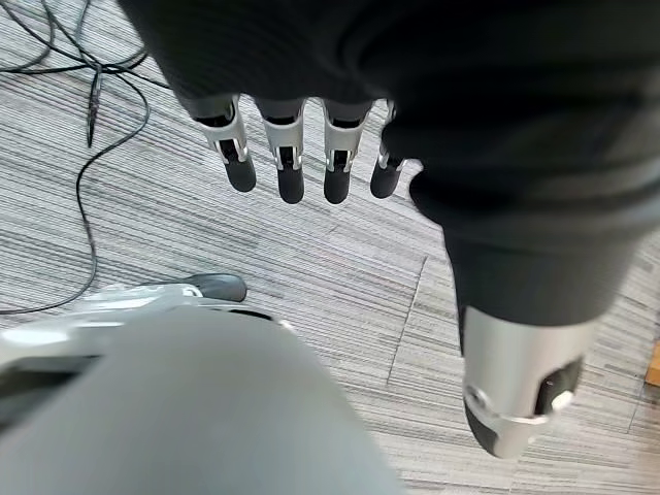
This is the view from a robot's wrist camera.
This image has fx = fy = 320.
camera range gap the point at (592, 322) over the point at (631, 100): 2 centimetres
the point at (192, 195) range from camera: 51 centimetres
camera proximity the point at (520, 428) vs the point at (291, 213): the point at (520, 428)
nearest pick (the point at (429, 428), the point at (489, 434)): the point at (489, 434)
